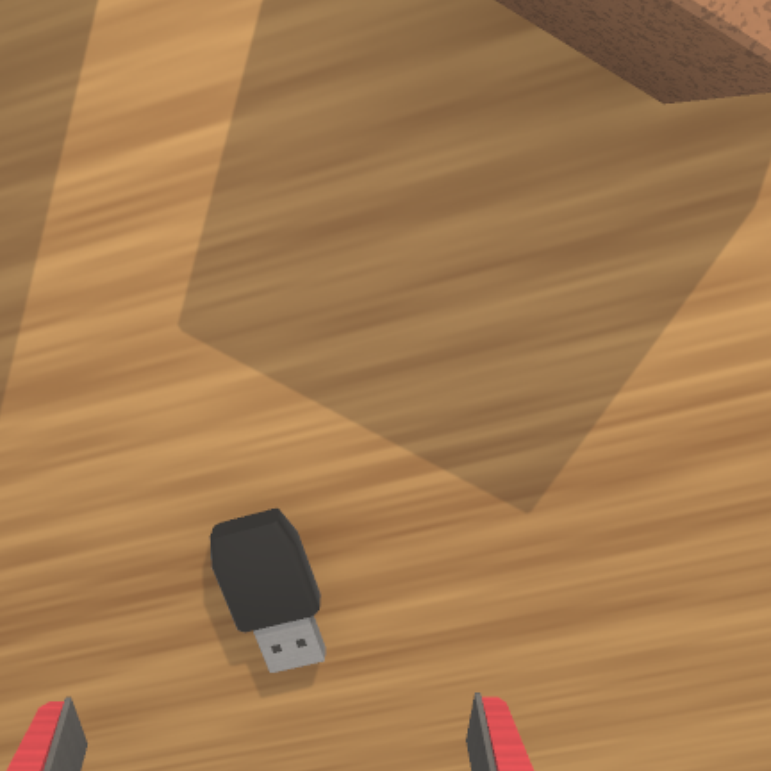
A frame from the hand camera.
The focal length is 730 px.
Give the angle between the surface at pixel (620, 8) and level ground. roughly 90°
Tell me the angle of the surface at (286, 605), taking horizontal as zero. roughly 0°
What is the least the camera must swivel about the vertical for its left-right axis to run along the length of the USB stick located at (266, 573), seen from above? roughly 74°
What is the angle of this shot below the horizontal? roughly 71°
